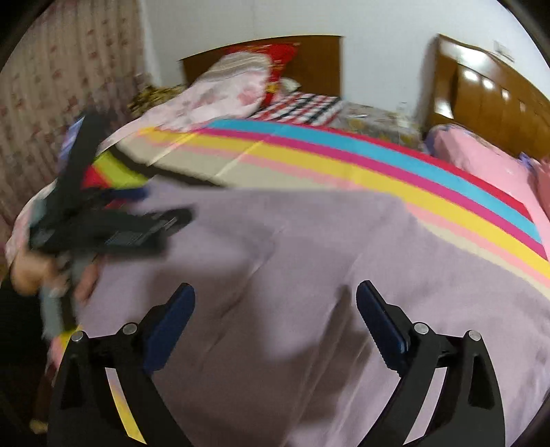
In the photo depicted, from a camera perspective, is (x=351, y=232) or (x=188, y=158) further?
(x=188, y=158)

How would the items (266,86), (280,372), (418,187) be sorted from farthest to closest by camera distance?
(266,86) → (418,187) → (280,372)

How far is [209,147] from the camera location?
1.223 feet

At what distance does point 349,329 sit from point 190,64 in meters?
2.255

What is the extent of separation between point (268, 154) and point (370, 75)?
4.344 ft

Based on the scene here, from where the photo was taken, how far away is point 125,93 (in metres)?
1.396

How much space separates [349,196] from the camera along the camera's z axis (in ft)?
0.670

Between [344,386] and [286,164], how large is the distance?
0.284 metres

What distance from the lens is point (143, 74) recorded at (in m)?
1.477

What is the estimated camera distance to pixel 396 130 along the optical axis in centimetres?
91.3

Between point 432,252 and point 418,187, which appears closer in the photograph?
point 432,252

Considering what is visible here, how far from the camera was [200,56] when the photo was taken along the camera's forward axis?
134.4cm

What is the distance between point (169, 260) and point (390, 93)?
157.1 cm

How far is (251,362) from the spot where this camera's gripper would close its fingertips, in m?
0.054

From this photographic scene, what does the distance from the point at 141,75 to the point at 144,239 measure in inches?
98.60

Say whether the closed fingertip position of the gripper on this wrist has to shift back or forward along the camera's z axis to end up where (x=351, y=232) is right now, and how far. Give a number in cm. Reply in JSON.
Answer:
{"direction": "forward", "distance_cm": 4.6}

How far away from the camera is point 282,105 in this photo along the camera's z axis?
1.107 metres

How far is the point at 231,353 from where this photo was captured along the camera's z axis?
0.377 feet

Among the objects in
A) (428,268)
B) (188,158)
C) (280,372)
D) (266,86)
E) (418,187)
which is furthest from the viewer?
(266,86)

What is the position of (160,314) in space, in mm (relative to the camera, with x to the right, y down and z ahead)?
(-49, 37, 74)

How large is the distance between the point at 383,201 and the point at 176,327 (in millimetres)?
210

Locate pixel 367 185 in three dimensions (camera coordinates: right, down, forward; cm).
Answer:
(12.5, -5.6, 26.2)

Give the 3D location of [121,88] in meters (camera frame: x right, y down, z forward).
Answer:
(-1.539, -1.377, 1.310)

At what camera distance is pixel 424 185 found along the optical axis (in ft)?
0.847

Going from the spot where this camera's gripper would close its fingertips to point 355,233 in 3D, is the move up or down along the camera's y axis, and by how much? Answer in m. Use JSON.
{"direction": "up", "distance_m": 0.030}

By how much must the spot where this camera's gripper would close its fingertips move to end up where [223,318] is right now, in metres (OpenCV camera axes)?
(-0.037, 0.026, 0.002)

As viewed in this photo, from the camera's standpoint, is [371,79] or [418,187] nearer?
[418,187]
